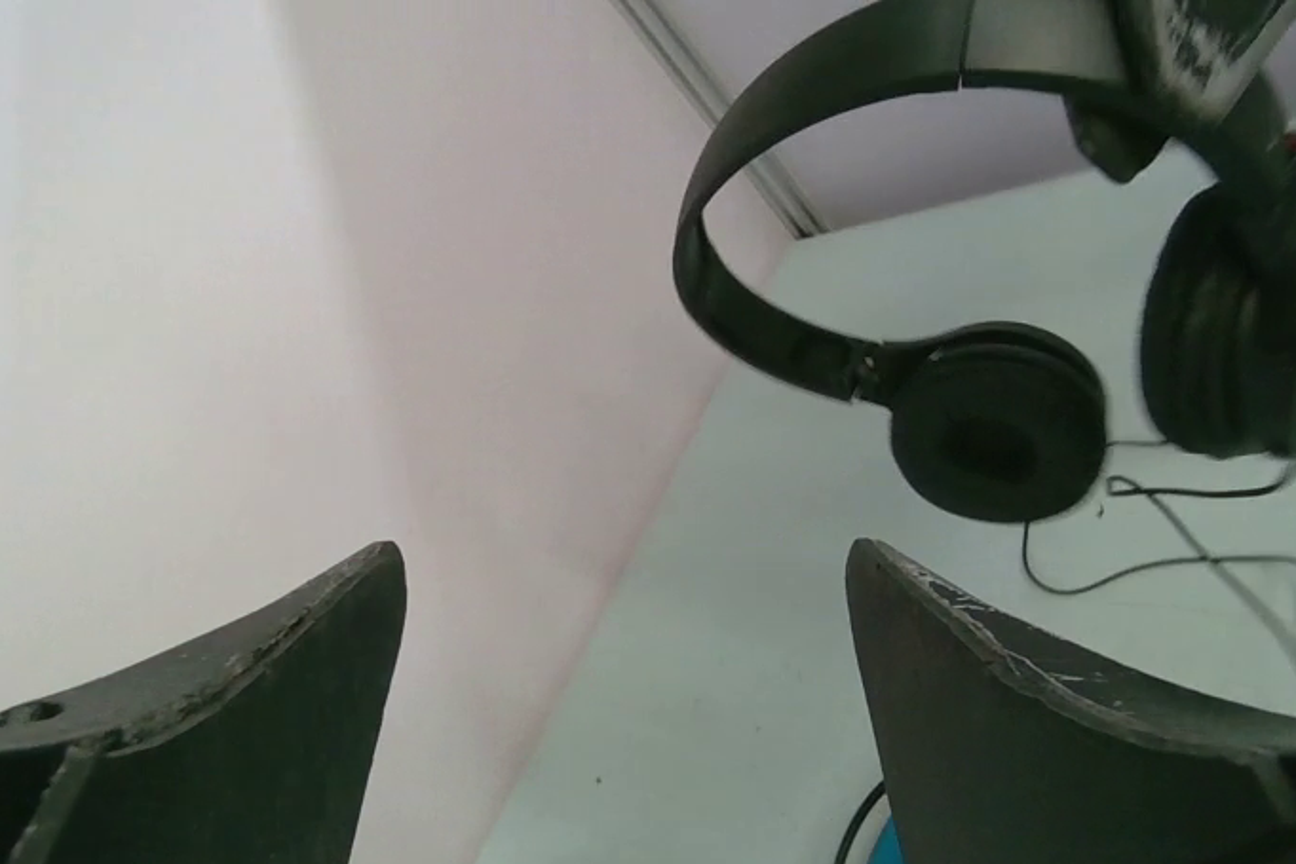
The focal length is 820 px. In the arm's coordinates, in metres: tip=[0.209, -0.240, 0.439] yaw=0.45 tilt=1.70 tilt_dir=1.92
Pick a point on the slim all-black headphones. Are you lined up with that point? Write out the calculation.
Slim all-black headphones: pixel (1264, 302)
Where the gripper would land, going straight down: below the image
Error right in the image: about 0.123 m
Error up in the image: about 0.058 m
Image right, in the arm's axes = (cos(yaw), sin(yaw)) = (cos(0.45), sin(0.45)) = (0.900, 0.435)
Image up, in the arm's axes = (-sin(yaw), cos(yaw)) = (-0.435, 0.900)
Move = error right * image right + error up * image up = 0.123 * (0.900, 0.435) + 0.058 * (-0.435, 0.900) = (0.085, 0.106) m
New position = tip + move = (0.209, -0.240) + (0.085, 0.106) = (0.294, -0.134) m
Distance to move = sqrt(0.085^2 + 0.106^2) = 0.136 m
Lined up (within 0.02 m)? 0.136 >= 0.02, so no
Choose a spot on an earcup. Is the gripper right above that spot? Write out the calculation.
Earcup: pixel (1000, 403)
Where the gripper would land, going straight down: below the image
Error right in the image: about 0.064 m
Error up in the image: about 0.097 m
Image right, in the arm's axes = (cos(yaw), sin(yaw)) = (cos(0.45), sin(0.45)) = (0.900, 0.435)
Image up, in the arm's axes = (-sin(yaw), cos(yaw)) = (-0.435, 0.900)
Move = error right * image right + error up * image up = 0.064 * (0.900, 0.435) + 0.097 * (-0.435, 0.900) = (0.015, 0.115) m
New position = tip + move = (0.209, -0.240) + (0.015, 0.115) = (0.224, -0.125) m
Distance to move = sqrt(0.015^2 + 0.115^2) = 0.116 m
Lined up (within 0.02 m)? 0.116 >= 0.02, so no
